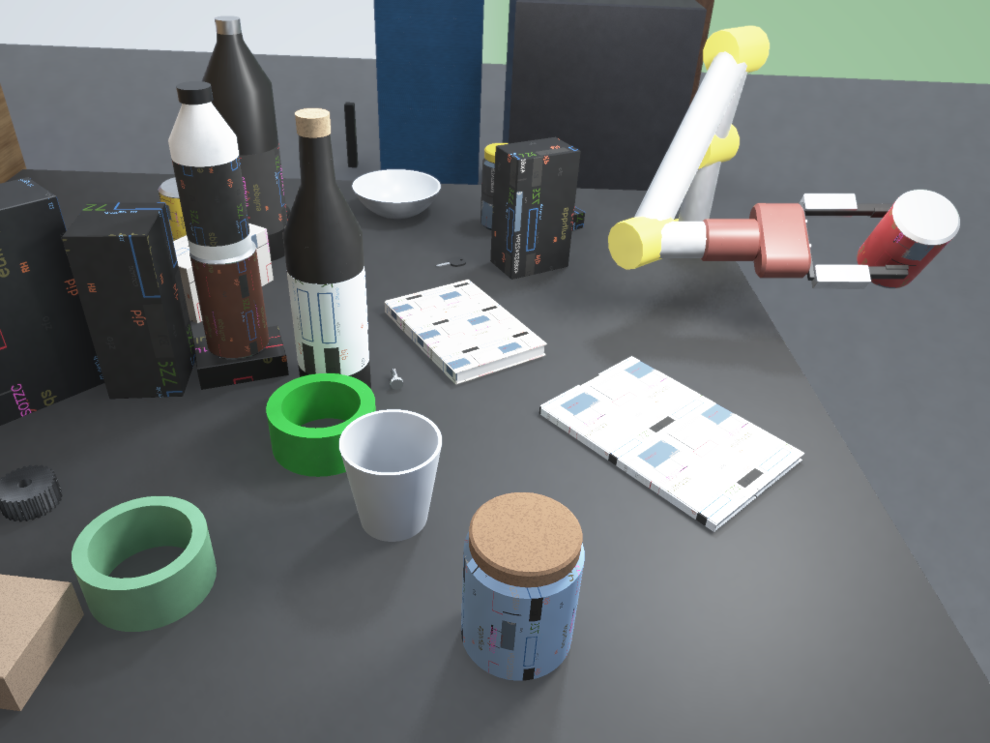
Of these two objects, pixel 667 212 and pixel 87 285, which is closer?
pixel 87 285

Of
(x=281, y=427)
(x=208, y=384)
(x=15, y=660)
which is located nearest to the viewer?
(x=15, y=660)

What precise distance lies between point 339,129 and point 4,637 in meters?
3.564

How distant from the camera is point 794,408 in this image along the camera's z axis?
869 mm

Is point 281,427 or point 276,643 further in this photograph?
point 281,427

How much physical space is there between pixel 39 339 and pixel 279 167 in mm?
407

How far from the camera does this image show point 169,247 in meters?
0.807

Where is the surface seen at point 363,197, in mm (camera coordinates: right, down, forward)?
(-201, -267, 1200)

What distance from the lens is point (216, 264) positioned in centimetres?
78.0

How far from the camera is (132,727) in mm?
534

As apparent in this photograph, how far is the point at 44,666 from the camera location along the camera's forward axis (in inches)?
22.10

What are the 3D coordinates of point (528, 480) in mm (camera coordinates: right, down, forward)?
(32, 105, 754)

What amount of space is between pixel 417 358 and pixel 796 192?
293.2 centimetres

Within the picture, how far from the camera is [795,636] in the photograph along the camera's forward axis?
24.37 inches

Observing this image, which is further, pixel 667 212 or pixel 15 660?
pixel 667 212

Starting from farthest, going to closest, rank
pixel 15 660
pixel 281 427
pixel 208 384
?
pixel 208 384, pixel 281 427, pixel 15 660

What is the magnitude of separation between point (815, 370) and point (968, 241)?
131.3cm

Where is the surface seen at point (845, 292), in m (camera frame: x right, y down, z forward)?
(1.183, -0.266, 2.635)

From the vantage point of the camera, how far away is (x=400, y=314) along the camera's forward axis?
96.7cm

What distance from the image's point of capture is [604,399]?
0.852 meters

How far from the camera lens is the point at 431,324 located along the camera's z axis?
95.1cm

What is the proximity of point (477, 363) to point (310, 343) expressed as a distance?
0.193 meters

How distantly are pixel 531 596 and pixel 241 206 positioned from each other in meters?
0.485
